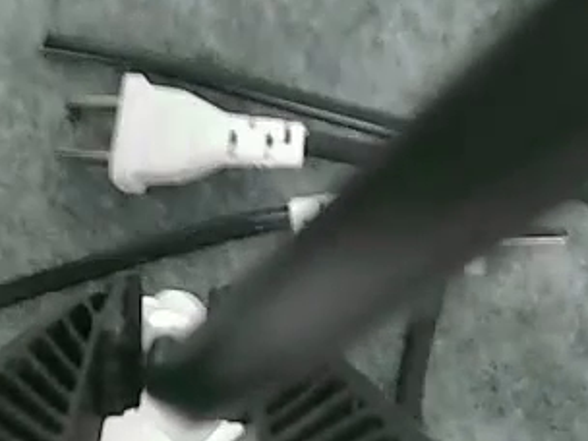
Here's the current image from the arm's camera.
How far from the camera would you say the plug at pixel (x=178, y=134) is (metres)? I'd say 0.177 m.
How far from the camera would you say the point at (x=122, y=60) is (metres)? I'd say 0.191 m.
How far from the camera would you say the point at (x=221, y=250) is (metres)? I'd say 0.186 m.
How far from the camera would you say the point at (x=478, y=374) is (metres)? I'd say 0.183 m.
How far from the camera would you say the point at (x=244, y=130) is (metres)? I'd say 0.178 m.
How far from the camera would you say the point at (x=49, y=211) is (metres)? I'd say 0.187 m.
